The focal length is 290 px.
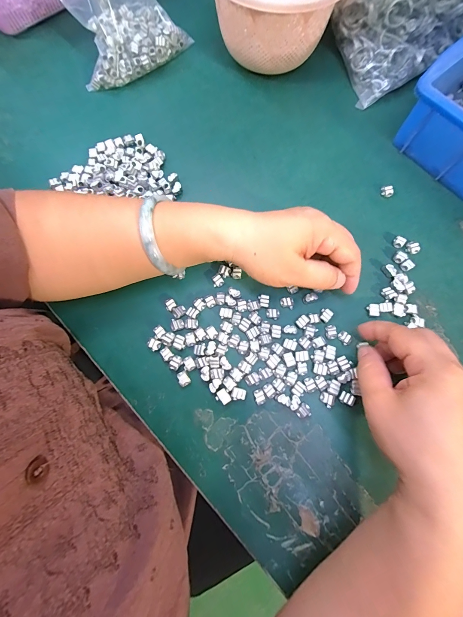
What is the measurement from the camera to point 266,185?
11.61 inches

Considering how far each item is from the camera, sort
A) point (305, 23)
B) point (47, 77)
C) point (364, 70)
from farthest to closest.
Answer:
point (47, 77) > point (364, 70) > point (305, 23)

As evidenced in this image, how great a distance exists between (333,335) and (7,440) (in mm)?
239

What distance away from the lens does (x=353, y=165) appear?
294mm

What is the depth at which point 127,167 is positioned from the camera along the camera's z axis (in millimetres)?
286

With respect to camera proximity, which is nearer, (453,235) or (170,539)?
(170,539)

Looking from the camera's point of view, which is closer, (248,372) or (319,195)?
(248,372)

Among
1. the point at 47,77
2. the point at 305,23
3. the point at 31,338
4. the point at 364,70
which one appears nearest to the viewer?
the point at 31,338

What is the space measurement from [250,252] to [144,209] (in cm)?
8.9

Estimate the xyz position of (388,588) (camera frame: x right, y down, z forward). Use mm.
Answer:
(89, 155, 178)

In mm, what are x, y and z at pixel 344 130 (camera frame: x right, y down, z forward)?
(129, -205, 304)

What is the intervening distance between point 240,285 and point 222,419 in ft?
0.39

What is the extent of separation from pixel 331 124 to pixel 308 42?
3.35 inches

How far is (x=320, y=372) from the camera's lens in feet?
0.84

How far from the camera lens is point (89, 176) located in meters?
0.30

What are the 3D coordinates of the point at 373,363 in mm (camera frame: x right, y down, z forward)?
(109, 39, 223)

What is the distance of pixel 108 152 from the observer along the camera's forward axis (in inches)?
11.82

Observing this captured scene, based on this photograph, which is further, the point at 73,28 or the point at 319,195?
the point at 73,28

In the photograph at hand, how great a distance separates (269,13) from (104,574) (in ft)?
1.42

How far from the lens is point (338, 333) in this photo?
266mm

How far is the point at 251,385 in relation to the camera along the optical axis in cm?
26.2

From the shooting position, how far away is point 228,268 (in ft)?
0.90
